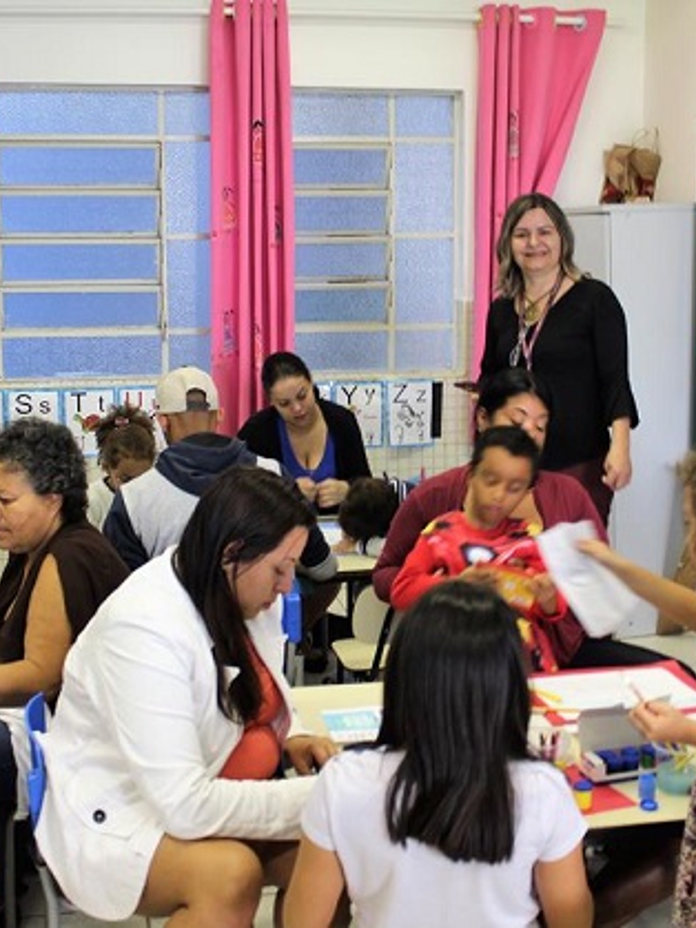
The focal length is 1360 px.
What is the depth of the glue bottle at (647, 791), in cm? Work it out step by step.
Endpoints: (646, 770), (649, 812)
True span ≈ 8.1 cm
Span in pixels = √((649 − 646)² + (812 − 770)²) = 42 px
Distance = focal length × true span ÷ span in pixels = 1360 × 8.1 ÷ 42 = 262.3 cm
